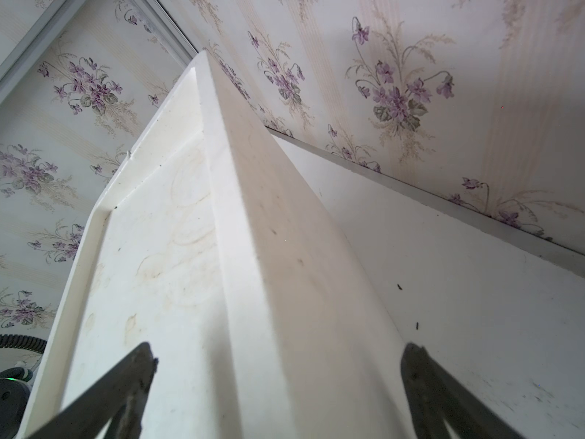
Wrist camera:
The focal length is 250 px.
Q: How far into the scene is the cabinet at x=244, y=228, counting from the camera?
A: 8.3 centimeters
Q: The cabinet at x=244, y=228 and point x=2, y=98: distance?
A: 67.0 centimeters
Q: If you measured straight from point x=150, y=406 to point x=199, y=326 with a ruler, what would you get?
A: 4.6 centimeters
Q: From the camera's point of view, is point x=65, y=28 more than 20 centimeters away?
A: Yes
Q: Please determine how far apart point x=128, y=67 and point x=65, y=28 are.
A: 11.6 centimeters
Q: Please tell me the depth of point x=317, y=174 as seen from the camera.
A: 44.9 centimeters
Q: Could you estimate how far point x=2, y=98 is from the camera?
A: 42.3 centimeters
